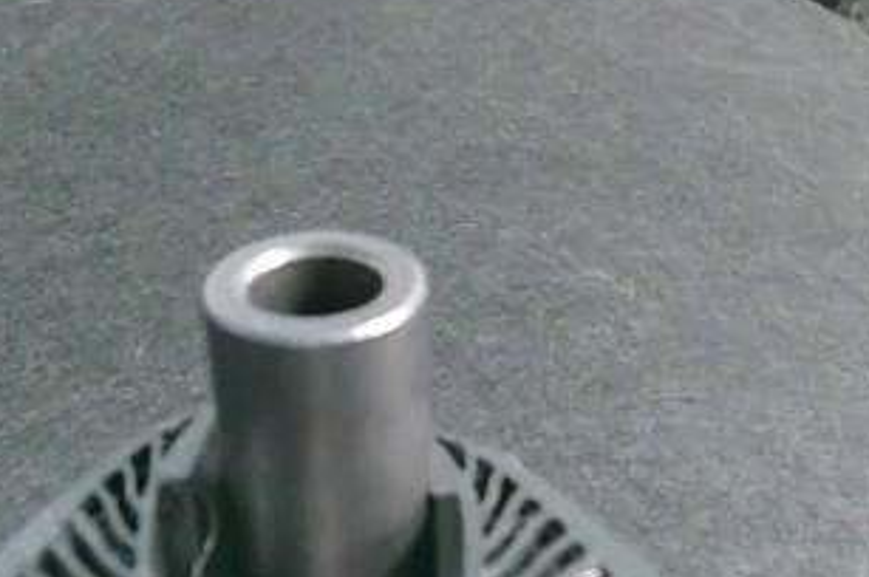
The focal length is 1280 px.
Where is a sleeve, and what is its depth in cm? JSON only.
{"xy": [309, 403], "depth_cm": 10.4}
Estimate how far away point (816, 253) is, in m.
0.326
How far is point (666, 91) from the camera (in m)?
0.360
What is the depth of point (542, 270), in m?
0.300
